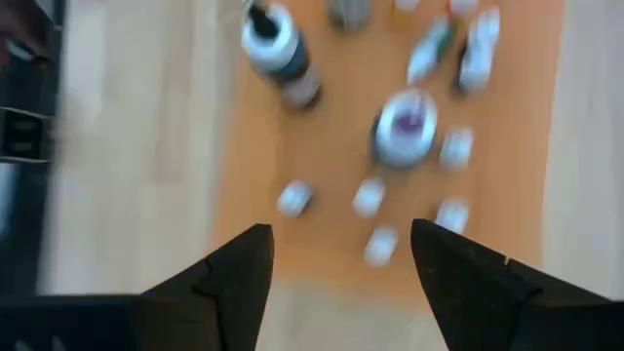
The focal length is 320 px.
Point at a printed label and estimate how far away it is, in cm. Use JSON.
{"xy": [299, 91], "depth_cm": 20.6}
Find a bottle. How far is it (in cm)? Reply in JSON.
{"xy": [274, 44], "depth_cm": 16.2}
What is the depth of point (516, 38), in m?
0.232
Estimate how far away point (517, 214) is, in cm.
22.1
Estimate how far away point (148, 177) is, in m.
0.272
